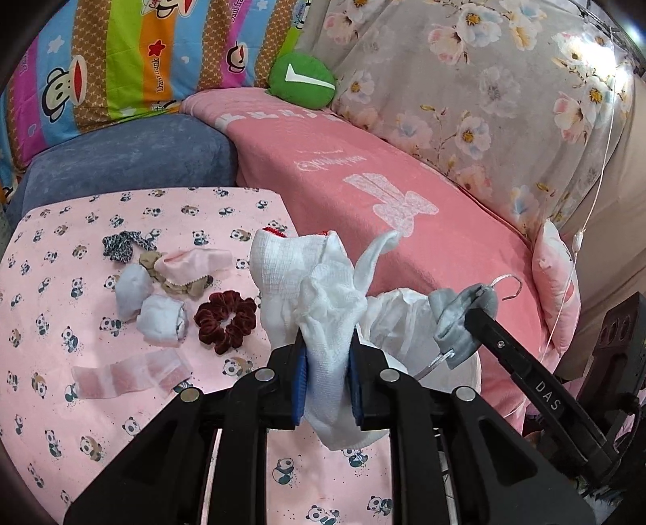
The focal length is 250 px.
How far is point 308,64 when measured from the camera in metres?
0.94

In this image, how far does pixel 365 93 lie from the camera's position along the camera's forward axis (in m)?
0.96

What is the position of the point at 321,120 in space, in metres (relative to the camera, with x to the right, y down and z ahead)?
(-0.029, -0.604, 0.918)

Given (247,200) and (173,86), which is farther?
(173,86)

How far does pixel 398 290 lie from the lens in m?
0.41

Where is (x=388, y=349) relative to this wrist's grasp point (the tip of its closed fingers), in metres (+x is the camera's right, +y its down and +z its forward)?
(0.102, 0.110, 0.268)

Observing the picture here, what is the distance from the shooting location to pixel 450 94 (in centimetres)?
73.4

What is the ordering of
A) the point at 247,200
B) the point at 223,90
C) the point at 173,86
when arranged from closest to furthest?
the point at 247,200
the point at 173,86
the point at 223,90

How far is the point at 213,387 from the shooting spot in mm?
229

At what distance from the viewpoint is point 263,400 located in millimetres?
68

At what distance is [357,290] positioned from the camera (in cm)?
12.0

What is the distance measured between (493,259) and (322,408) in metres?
0.69

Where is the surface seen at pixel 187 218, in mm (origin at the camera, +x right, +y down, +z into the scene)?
(-249, -81, 381)

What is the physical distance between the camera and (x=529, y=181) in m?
0.70

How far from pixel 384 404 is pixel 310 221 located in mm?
534

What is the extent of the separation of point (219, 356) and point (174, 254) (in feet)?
0.45

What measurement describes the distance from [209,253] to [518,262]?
0.86 m

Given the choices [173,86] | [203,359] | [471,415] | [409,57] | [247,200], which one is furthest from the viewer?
[409,57]

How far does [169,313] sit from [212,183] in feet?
2.02

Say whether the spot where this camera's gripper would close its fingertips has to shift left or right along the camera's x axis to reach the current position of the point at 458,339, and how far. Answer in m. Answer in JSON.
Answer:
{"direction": "right", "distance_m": 0.103}

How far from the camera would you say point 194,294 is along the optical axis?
284 mm

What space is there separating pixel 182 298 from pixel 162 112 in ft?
2.97

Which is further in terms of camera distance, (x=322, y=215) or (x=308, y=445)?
(x=322, y=215)

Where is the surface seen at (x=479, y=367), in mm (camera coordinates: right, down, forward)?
(267, 183, 355)

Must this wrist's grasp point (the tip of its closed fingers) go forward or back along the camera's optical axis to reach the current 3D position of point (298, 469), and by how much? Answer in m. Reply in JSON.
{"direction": "forward", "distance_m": 0.067}

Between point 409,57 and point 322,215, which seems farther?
point 409,57

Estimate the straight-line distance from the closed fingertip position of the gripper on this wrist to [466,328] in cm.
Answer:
11.4
